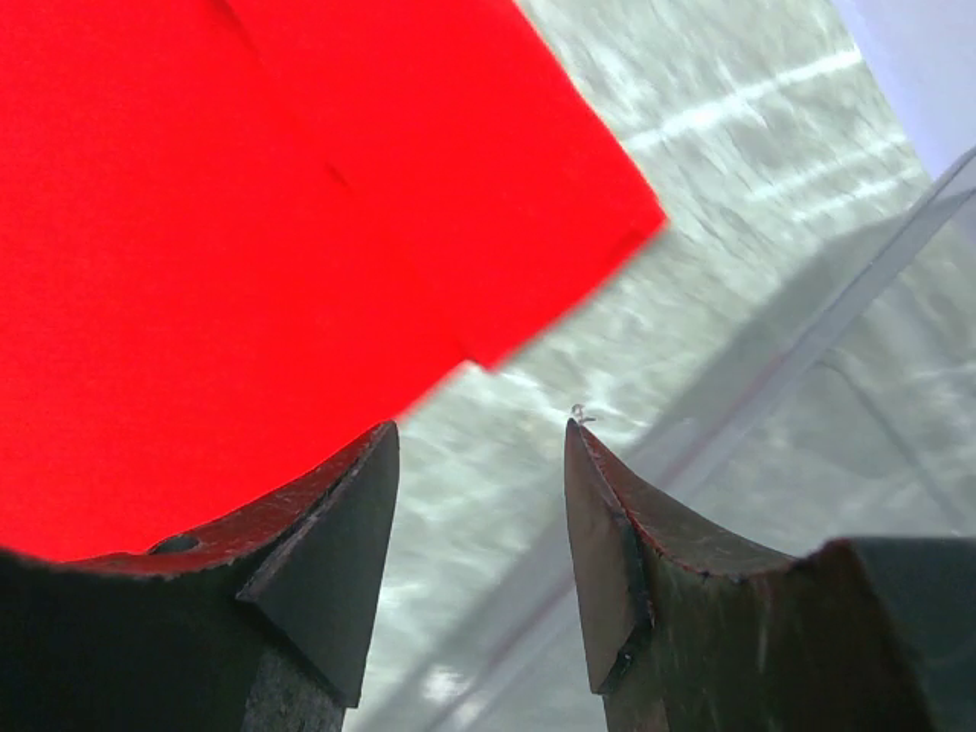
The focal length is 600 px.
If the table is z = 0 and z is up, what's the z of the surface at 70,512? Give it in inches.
0.0
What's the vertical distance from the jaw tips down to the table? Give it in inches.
4.1
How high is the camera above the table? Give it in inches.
9.8
